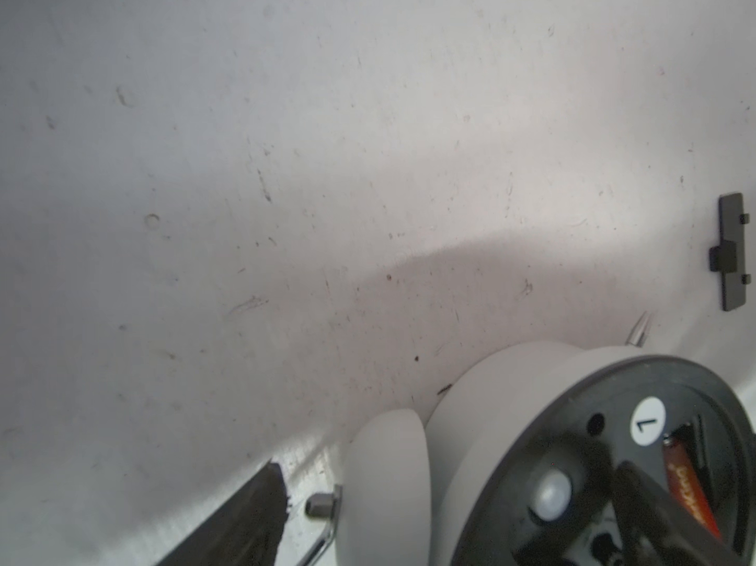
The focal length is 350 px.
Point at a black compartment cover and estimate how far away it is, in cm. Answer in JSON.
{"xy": [733, 251], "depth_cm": 18.4}
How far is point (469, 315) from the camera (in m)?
0.136
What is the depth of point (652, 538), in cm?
7.2
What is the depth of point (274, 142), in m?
0.109
